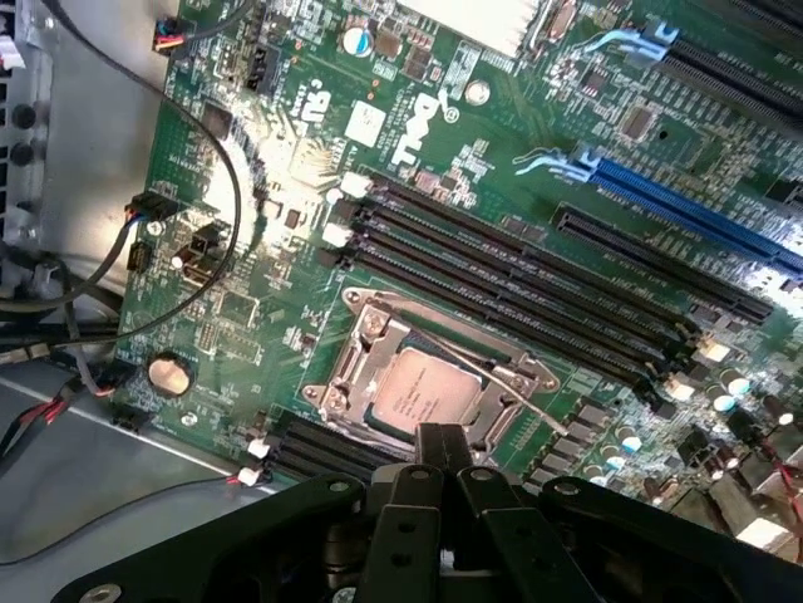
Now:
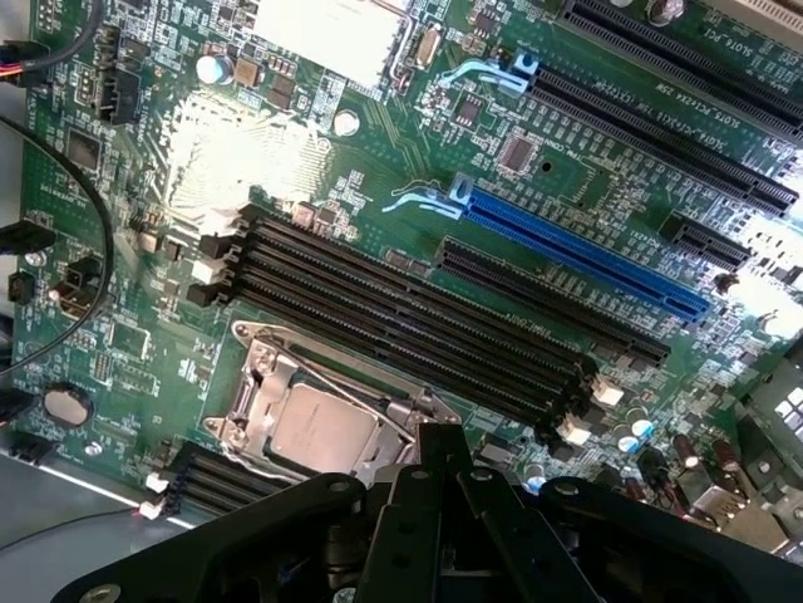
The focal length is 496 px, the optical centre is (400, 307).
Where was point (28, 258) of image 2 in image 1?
[149, 227]
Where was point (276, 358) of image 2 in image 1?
[387, 323]
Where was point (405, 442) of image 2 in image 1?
[505, 406]
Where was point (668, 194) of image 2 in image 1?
[777, 159]
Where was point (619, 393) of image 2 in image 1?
[726, 350]
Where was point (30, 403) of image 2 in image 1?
[133, 374]
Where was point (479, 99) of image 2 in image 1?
[606, 71]
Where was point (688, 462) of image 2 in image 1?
[781, 420]
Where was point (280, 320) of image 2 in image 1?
[391, 287]
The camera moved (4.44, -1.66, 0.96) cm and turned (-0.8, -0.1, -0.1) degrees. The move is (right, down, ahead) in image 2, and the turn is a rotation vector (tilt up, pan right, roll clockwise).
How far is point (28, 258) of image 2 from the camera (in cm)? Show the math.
Match in image 1: (149, 227)
Lens distortion: small
With the camera's turn undone = (149, 227) rotated by (0.8, 0.1, 0.1) degrees = (150, 220)
Parallax in x = 150 − 28 = 122 px
Pixels from centre = 150 − 400 = -250 px
Depth = (focal length × move right − pixels from centre × move ahead) / parallax = (496 × 4.44 − (-250) × 0.96) / 122 = (2202.24 − (-240)) / 122 = 2442.24 / 122 = 20.0 cm
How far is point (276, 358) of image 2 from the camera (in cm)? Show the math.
Match in image 1: (387, 323)
Lens distortion: small
With the camera's turn undone = (387, 323) rotated by (0.8, 0.1, 0.1) degrees = (388, 316)
Parallax in x = 388 − 276 = 112 px
Pixels from centre = 388 − 400 = -12 px
Depth = (focal length × move right − pixels from centre × move ahead) / parallax = (496 × 4.44 − (-12) × 0.96) / 112 = (2202.24 − (-11.52)) / 112 = 2213.76 / 112 = 19.8 cm
